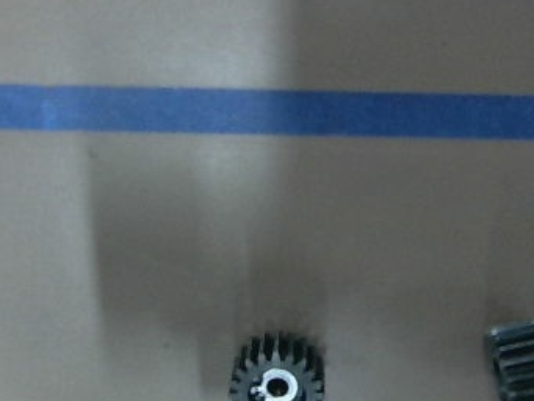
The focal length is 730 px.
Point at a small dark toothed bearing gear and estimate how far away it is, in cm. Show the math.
Location: (276, 382)
Edge pixels: (230, 385), (323, 385)
Apparent size = 323 − 230 = 93 px
Physical size ≈ 2.1 cm
Depth = focal length × physical size / apparent size = 730 × 2.1 / 93 = 16.5 cm
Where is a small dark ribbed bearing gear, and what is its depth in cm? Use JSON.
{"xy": [520, 346], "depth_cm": 16.9}
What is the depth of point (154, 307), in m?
0.169
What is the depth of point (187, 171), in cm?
16.1
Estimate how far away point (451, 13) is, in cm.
15.3
